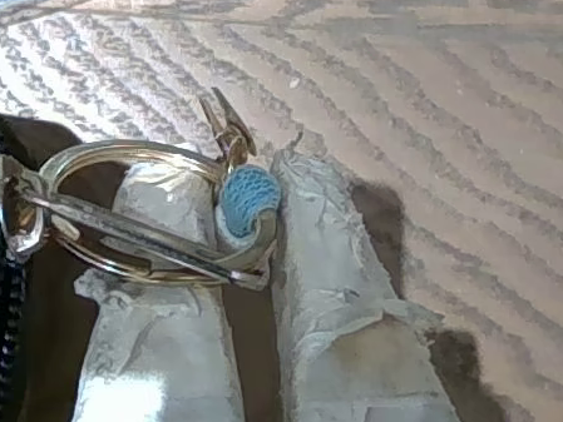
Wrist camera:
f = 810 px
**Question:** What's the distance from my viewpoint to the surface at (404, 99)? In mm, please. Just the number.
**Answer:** 281

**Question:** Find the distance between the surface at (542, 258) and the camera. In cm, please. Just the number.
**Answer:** 29.0

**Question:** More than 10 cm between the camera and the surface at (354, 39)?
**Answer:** yes

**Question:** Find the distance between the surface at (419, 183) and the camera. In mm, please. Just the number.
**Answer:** 283

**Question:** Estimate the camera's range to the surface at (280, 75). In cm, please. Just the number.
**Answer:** 27.2

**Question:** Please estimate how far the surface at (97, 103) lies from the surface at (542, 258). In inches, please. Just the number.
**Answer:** 6.3

